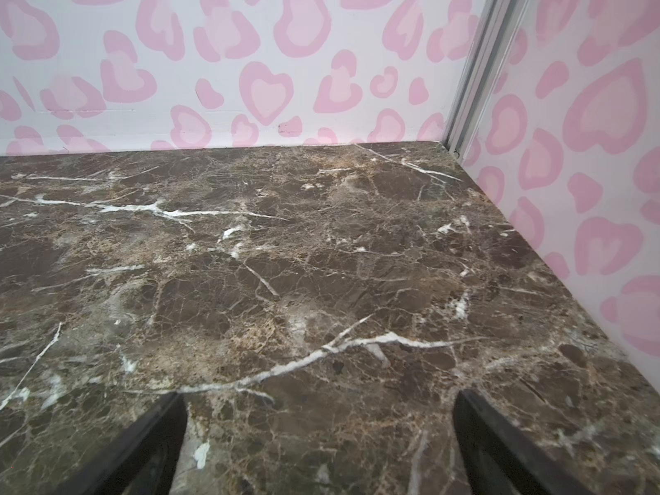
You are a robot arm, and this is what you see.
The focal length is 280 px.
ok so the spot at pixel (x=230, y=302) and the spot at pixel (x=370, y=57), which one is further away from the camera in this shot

The spot at pixel (x=370, y=57)

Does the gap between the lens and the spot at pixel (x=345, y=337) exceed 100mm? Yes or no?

Yes

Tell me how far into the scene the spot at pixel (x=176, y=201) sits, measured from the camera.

299mm

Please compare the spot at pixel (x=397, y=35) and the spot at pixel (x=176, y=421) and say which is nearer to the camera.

The spot at pixel (x=176, y=421)

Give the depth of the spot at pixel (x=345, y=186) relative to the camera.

335mm

